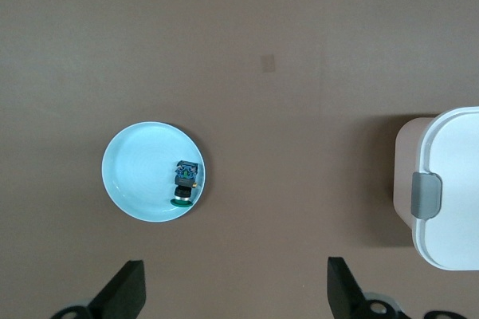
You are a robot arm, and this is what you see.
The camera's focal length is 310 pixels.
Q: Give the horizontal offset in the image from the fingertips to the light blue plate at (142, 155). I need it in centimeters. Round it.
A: Roughly 20 centimeters to the left.
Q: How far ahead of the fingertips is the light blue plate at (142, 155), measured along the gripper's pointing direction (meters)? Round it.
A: That'd be 0.40 meters.
